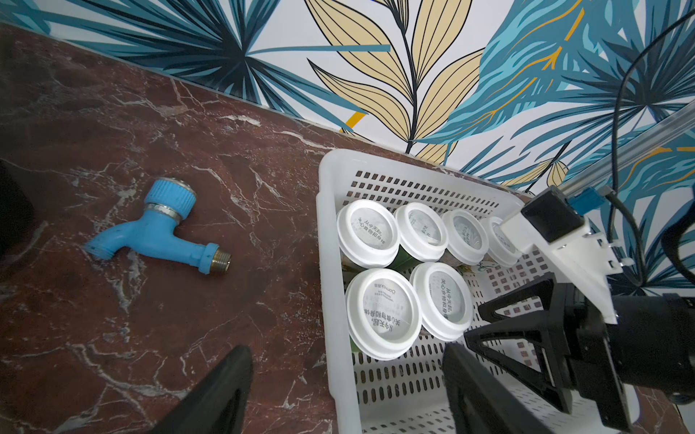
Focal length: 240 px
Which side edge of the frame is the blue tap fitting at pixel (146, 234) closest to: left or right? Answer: Left
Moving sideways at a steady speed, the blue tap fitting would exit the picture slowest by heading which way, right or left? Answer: Right
